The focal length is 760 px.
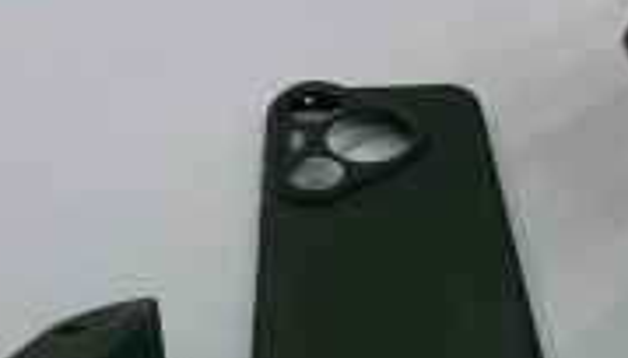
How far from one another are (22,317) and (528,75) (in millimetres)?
203

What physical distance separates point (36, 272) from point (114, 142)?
6.3cm

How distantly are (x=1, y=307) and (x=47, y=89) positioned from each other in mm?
110

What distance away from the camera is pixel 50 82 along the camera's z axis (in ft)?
1.070

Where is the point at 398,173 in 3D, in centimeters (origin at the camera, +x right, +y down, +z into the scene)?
(2.9, -0.2, 25.5)

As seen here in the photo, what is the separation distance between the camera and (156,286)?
0.785 ft

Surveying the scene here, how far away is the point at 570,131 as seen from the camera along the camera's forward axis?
0.918ft

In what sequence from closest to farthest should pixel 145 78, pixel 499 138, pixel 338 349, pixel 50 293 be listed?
pixel 338 349
pixel 50 293
pixel 499 138
pixel 145 78

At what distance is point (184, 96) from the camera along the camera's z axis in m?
0.313

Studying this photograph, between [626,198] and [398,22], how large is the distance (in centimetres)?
13.9

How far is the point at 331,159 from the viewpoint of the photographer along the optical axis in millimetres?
268

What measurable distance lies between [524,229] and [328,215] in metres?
0.064

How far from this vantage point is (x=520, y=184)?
26.0cm

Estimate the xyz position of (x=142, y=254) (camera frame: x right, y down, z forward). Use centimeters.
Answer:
(-5.2, 2.4, 25.0)

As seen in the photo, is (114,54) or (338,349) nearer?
(338,349)

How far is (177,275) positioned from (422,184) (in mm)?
82

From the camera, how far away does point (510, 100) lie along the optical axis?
297 millimetres

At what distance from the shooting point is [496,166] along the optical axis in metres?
0.257

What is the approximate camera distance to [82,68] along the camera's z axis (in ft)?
1.089

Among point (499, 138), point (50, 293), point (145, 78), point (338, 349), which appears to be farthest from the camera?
point (145, 78)

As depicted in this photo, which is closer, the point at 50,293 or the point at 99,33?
the point at 50,293

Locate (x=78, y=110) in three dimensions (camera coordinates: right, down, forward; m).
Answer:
(-0.085, -0.024, 0.310)
